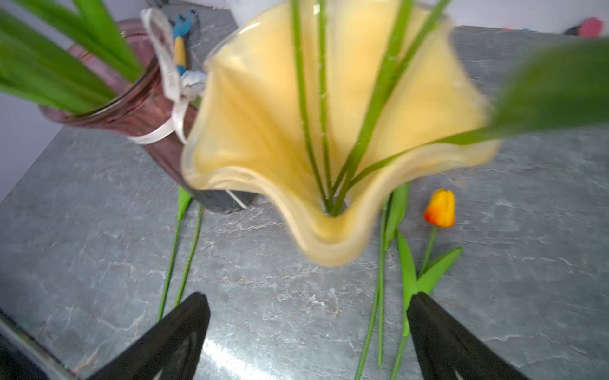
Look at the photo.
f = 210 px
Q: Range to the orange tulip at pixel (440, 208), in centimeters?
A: The camera is 26.0 centimeters from the orange tulip at pixel (440, 208).
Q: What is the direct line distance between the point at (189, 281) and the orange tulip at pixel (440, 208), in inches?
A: My estimate is 13.8 inches.
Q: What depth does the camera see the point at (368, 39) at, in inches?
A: About 5.1 inches from the camera.
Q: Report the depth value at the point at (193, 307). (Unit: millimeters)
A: About 85 millimeters.
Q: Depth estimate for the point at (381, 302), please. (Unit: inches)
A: It's about 10.0 inches away.
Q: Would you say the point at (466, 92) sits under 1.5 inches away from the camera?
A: no
